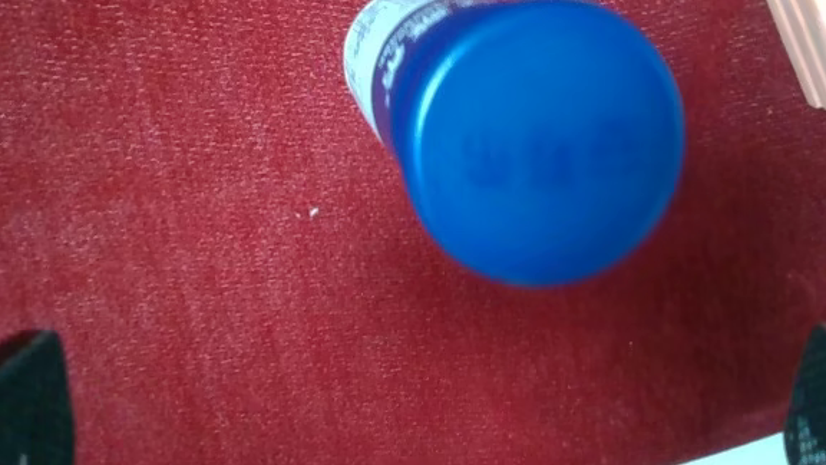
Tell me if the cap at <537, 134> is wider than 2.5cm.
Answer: yes
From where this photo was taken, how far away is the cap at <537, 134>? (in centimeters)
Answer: 14.8cm
